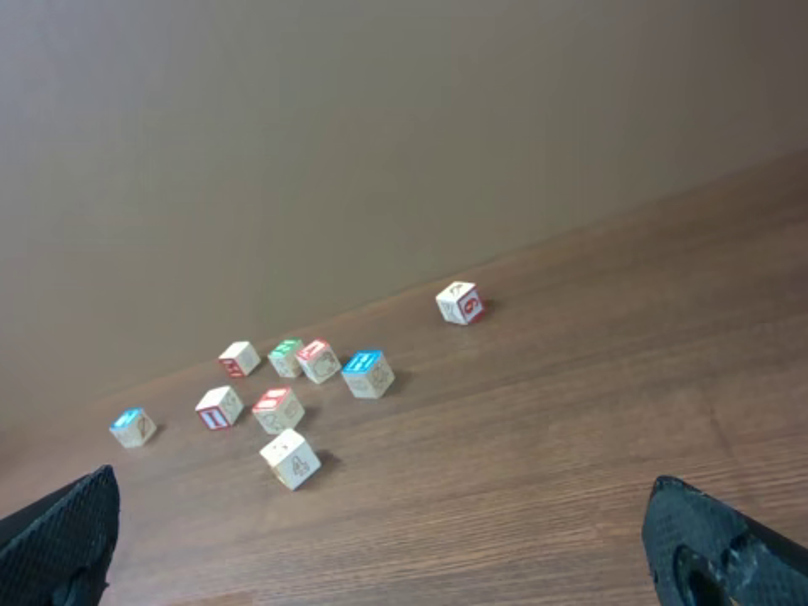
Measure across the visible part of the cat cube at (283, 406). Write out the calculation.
Real span ≈ 3.9 cm
Opposite edges: (261, 422), (297, 397)
Apparent span = √((297 - 261)² + (422 - 397)²) = 44 px
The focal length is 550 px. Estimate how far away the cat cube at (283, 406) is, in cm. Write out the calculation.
Depth = focal length × real span / apparent span = 550 × 3.9 / 44 = 48.8 cm
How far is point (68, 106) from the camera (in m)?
0.594
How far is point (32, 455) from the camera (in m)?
0.718
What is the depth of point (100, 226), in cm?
66.0
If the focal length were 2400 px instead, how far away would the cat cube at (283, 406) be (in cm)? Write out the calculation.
Depth = focal length × real span / apparent span = 2400 × 3.9 / 44 = 212.7 cm
